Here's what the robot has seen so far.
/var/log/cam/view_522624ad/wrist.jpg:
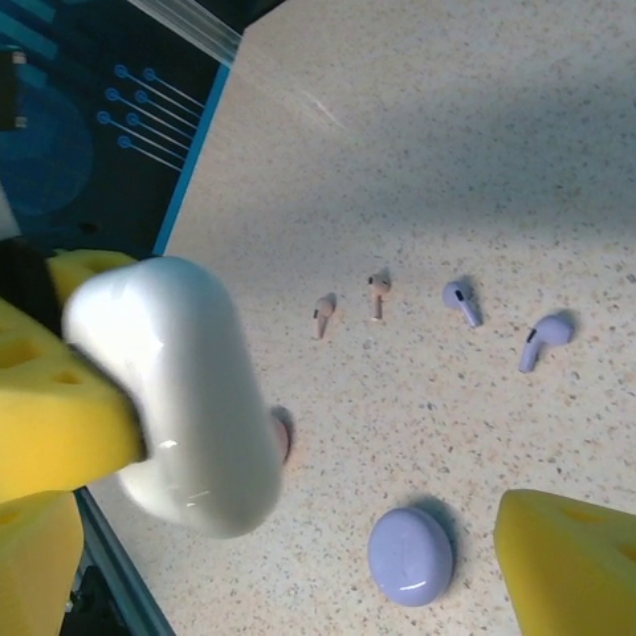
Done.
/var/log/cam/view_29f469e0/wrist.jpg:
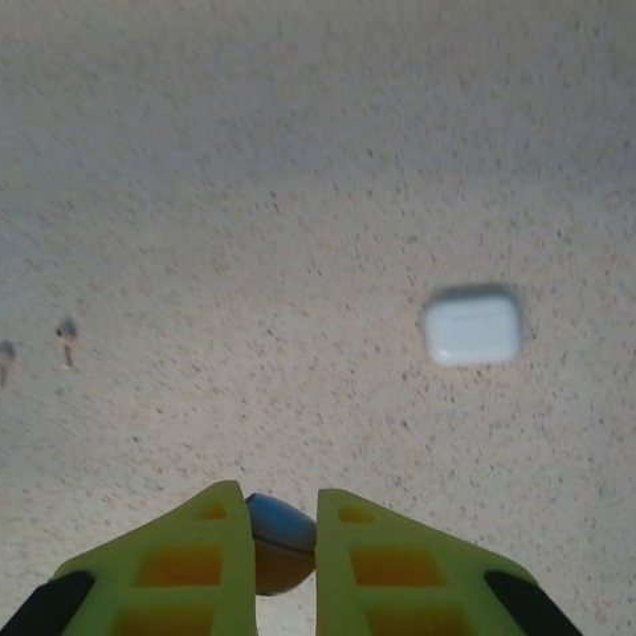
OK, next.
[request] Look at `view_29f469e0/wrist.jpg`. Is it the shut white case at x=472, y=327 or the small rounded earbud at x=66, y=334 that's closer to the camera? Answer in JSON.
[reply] {"estimate": "shut white case"}
